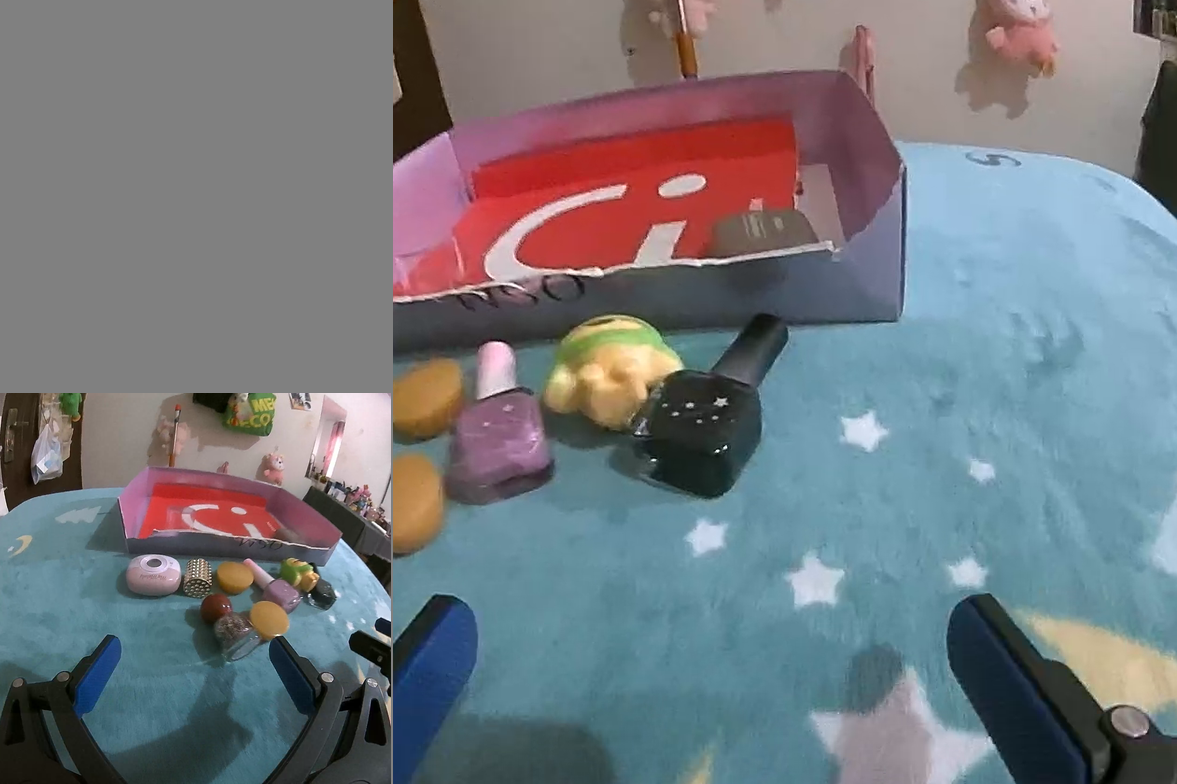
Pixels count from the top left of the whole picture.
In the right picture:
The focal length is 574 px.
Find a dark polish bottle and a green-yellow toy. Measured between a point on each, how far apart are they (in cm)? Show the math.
Dark polish bottle: pixel (705, 428), depth ≈ 16.9 cm
Green-yellow toy: pixel (611, 372), depth ≈ 17.9 cm
Gap across the image ≈ 3.5 cm
Depth gap = 17.9 - 16.9 = 1.0 cm
Distance = √(gap across the image² + depth gap²) = √(3.5² + 1.0²) = 3.6 cm
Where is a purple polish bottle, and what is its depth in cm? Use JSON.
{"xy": [502, 442], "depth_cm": 18.0}
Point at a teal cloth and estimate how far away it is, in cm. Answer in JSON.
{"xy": [1036, 368], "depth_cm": 19.4}
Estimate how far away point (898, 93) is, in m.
1.094
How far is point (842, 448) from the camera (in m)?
0.181
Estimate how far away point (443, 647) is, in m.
0.092
